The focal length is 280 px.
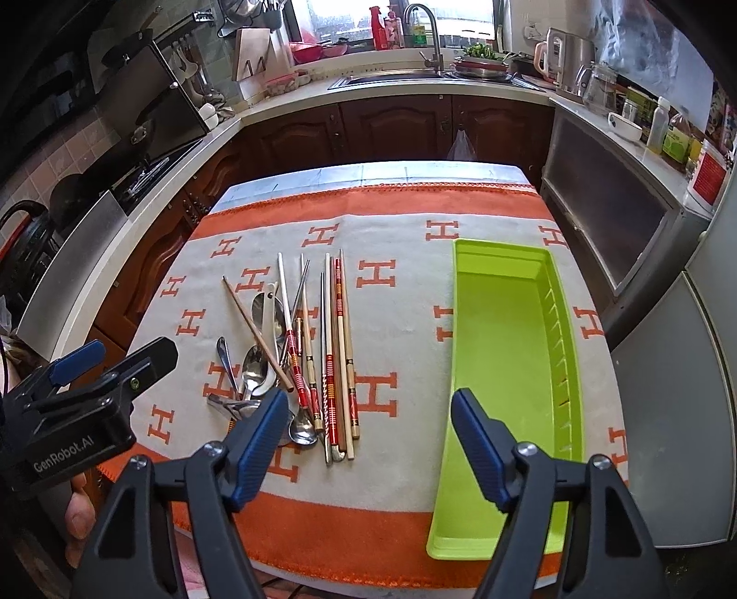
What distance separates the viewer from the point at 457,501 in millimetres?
190

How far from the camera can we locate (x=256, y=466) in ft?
0.26

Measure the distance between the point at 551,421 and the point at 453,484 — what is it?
4.33 inches

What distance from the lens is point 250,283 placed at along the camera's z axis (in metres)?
0.37

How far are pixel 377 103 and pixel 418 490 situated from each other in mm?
981

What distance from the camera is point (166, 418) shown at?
0.26 metres

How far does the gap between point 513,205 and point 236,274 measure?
447mm

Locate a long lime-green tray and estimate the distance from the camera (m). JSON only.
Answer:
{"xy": [506, 349], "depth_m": 0.259}

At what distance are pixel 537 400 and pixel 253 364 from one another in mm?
287

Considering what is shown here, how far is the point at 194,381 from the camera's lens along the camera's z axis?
28.9 cm

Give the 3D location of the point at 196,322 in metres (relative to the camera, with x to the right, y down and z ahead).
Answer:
(-0.242, 0.007, 0.341)

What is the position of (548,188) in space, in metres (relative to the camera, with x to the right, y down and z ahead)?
(0.644, -0.462, 0.785)

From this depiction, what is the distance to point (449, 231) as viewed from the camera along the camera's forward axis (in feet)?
1.21

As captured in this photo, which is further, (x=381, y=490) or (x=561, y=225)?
(x=561, y=225)

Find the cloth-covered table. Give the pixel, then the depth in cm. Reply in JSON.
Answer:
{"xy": [395, 202], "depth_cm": 42.1}

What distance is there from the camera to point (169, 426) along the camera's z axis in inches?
10.15

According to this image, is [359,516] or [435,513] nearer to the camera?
[435,513]

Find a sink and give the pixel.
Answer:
(414,75)

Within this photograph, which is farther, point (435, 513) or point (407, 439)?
point (407, 439)

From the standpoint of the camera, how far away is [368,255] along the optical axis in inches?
14.17
